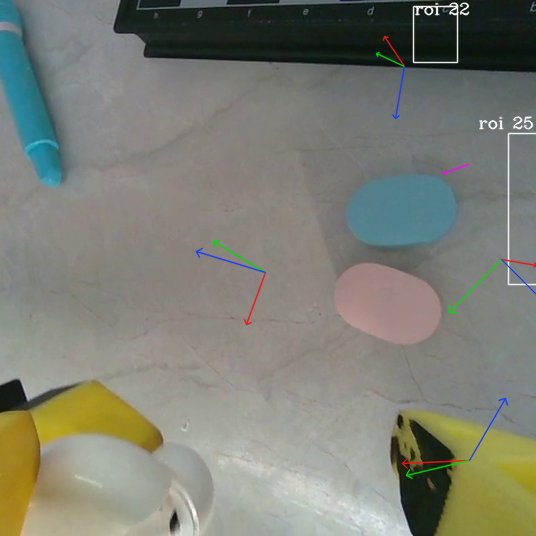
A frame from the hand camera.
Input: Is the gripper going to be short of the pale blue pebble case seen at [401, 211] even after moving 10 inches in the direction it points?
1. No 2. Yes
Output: 1
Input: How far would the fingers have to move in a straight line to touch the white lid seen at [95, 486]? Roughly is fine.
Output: 1 inch
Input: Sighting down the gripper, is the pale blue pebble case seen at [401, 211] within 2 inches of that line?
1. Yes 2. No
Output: 2
